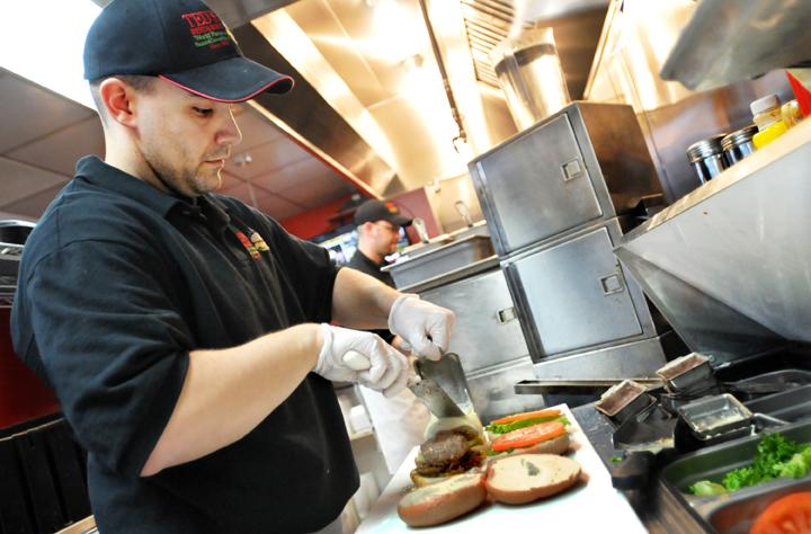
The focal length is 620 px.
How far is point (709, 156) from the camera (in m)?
1.817
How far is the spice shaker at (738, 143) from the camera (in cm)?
163.5
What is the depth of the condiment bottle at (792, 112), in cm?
137.0
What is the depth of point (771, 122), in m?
1.513
